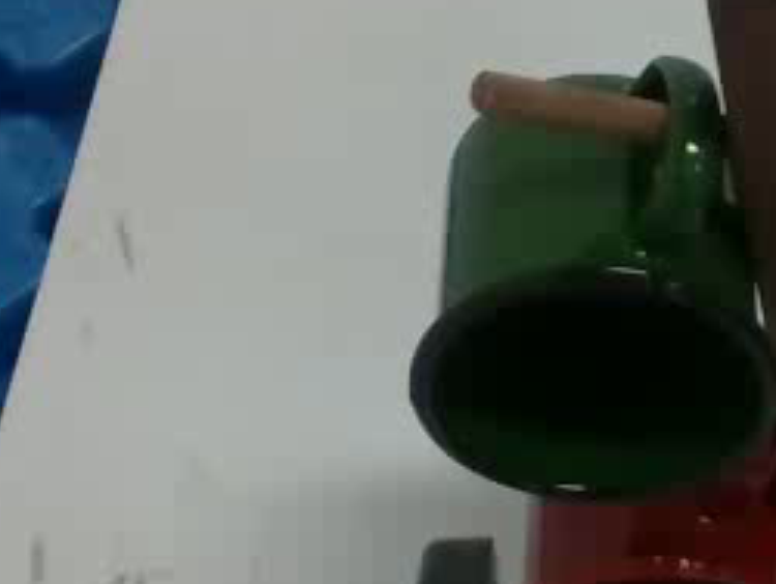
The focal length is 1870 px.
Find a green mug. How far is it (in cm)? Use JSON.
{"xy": [591, 365], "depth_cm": 51.1}
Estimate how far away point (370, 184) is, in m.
0.81
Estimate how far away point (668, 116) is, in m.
0.43
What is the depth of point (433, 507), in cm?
71.4
